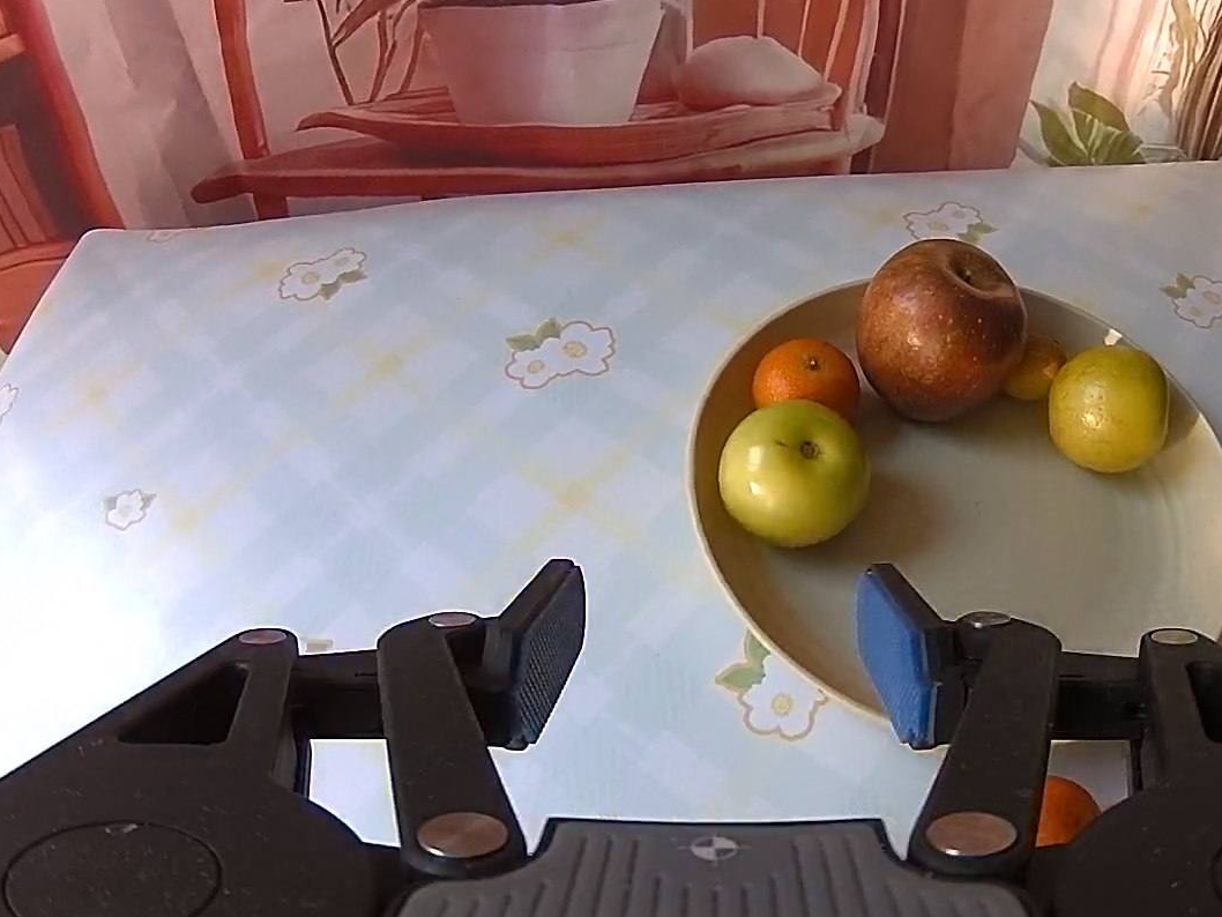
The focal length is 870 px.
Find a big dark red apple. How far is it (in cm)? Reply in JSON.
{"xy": [941, 321], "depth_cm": 28.1}
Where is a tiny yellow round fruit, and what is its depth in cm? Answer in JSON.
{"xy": [1109, 400], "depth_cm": 27.9}
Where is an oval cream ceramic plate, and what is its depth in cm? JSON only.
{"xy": [980, 509], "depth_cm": 29.2}
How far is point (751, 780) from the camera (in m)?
0.231
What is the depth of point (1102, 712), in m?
0.091
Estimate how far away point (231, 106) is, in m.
0.473
